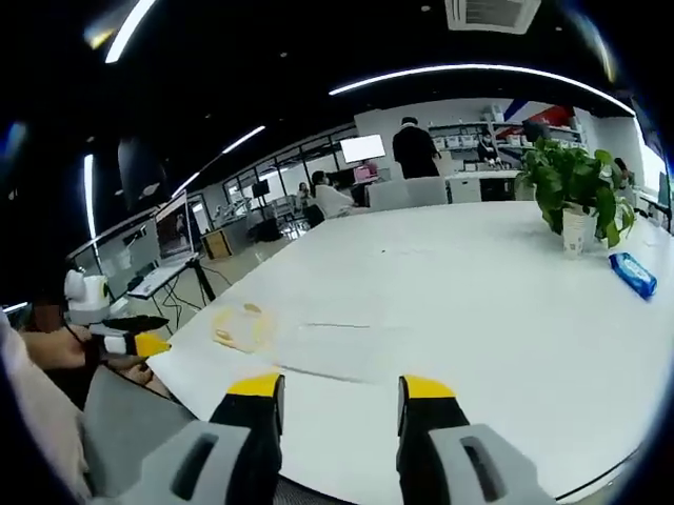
measured depth of the spot at x=493, y=234: 0.554 m.
true distance the spot at x=497, y=298 to the spot at x=320, y=264: 0.496 m.
camera depth of the spot at x=415, y=295: 0.402 m.
measured depth of the spot at x=233, y=177: 5.121 m.
the spot at x=497, y=298 z distance from camera: 0.312 m.
